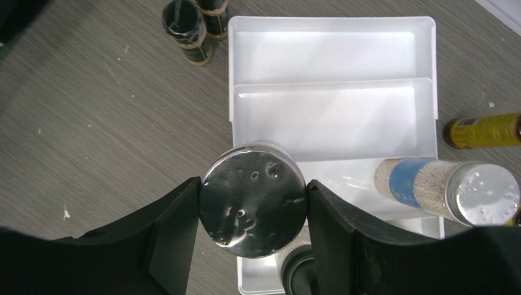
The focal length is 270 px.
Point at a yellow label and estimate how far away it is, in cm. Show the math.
Position in the image: (482, 130)
Edges: (481, 116), (483, 148)
Apparent size = √((483 − 481)² + (148 − 116)²) = 32 px
Actual size ≈ 3.9 cm
Depth = focal length × actual size ÷ apparent size = 270 × 3.9 ÷ 32 = 32.9 cm
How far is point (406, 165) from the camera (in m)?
0.311
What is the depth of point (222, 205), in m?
0.134
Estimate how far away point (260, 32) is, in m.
0.370
